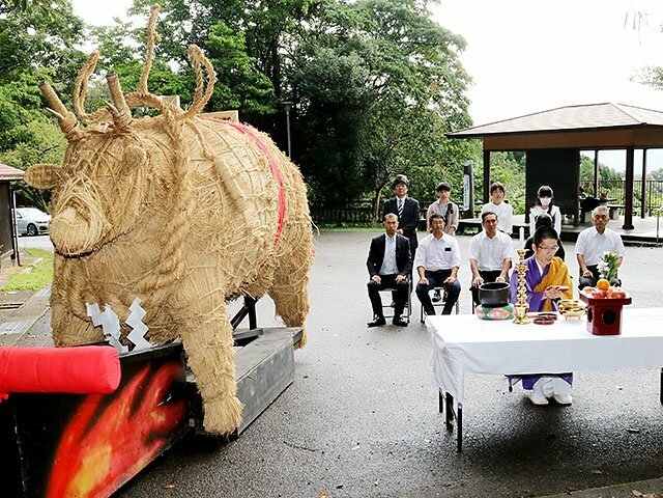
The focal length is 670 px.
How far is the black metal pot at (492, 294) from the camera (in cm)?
498.4
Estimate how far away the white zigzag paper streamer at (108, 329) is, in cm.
433.6
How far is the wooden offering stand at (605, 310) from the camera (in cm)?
446.1
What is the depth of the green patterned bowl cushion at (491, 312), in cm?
498.0
